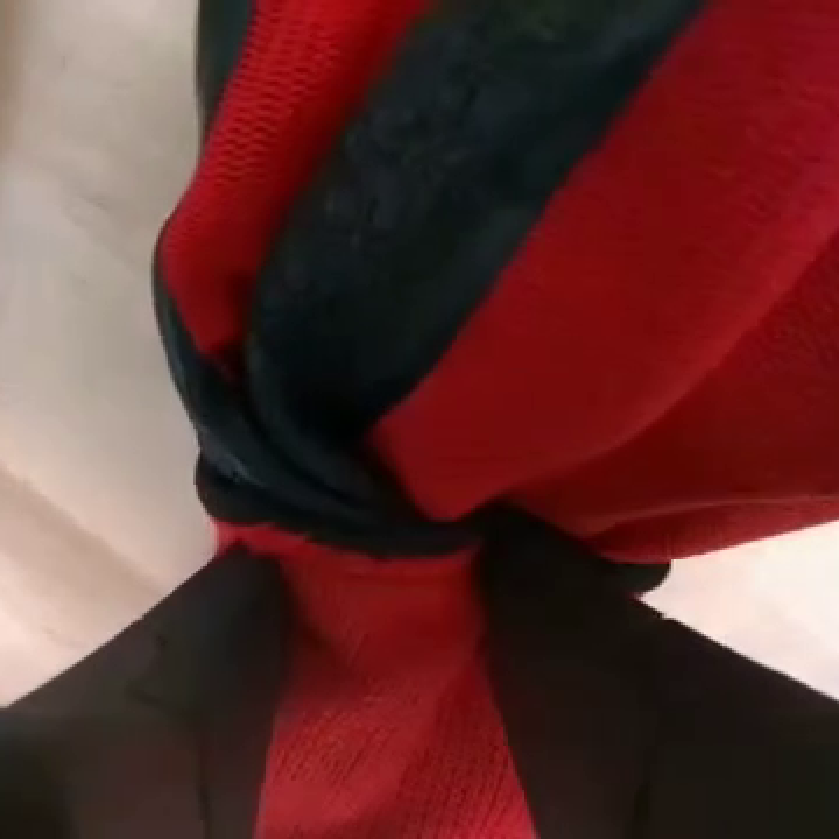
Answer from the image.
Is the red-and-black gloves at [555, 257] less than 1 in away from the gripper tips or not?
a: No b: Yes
a
